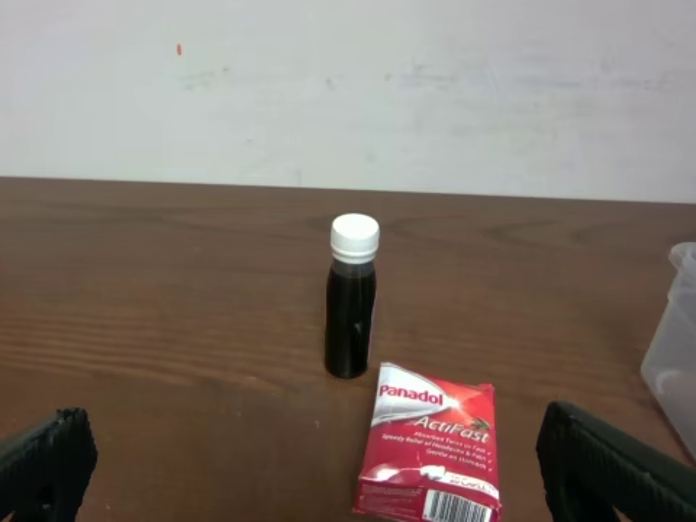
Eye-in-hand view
Need depth of the white cap at (354, 229) from the camera. (Unit: millimetres) A rough figure will do.
Its depth is about 287 millimeters.
am I lined up on the white cap at (354, 229) to within 30 millimeters
Reply YES or NO.
NO.
To center the gripper's aim on the red Panadol packet at (428, 476), which vertical direction in the camera picture?
Down, as the camera sees it.
By how much, and which way, is the red Panadol packet at (428, 476) off to the side of the gripper, in millimetres? A rough figure will do.
62 millimeters to the right.
how much further does the gripper need to advance to be level with the red Panadol packet at (428, 476)
(Unit: millimetres) A rough figure will do.
The red Panadol packet at (428, 476) is 91 millimeters ahead.
